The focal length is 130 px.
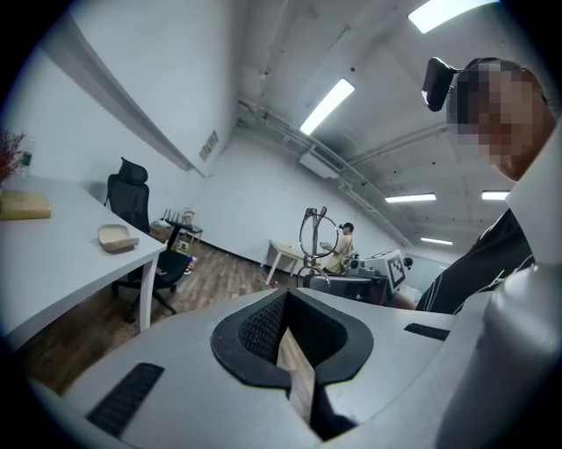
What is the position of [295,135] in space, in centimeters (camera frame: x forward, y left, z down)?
(268.0, -23.3, -198.6)

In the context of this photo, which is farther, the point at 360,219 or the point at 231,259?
the point at 360,219

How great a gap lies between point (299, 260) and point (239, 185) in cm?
248.5

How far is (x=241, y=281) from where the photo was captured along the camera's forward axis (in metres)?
2.132

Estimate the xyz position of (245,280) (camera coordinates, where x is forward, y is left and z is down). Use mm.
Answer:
(2215, 708, 1020)

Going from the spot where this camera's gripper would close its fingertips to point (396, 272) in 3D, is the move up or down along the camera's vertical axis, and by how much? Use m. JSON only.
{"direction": "down", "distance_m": 0.035}

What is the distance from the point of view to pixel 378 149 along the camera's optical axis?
2234 millimetres

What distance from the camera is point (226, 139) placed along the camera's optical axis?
2677mm

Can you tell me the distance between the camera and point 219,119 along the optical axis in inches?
73.18

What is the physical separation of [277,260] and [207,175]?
7.916ft

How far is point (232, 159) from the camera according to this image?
285.4 centimetres

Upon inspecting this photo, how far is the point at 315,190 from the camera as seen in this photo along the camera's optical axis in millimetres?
3562

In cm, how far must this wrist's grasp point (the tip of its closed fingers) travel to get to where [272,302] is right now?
3.1

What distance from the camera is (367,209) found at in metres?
3.890

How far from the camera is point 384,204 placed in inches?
154.35

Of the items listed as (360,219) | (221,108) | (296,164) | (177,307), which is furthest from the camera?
(360,219)

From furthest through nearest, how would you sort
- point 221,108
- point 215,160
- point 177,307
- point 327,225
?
point 327,225
point 215,160
point 221,108
point 177,307

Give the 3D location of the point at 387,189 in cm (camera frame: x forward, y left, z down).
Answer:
(349.3, -319.9, -104.6)

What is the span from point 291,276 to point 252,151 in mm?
3422

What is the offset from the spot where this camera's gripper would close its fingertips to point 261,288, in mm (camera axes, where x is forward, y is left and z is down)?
(2039, 421, 1090)

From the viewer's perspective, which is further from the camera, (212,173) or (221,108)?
(212,173)

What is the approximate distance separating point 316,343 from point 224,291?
6.466 feet

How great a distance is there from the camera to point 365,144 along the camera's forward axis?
231.1 cm

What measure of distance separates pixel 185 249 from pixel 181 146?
1.550m

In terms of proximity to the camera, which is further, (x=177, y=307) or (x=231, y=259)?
(x=231, y=259)

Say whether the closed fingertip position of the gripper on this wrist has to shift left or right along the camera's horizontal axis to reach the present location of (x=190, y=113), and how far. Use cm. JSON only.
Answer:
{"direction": "left", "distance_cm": 116.7}

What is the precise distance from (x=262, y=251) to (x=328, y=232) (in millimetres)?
1915
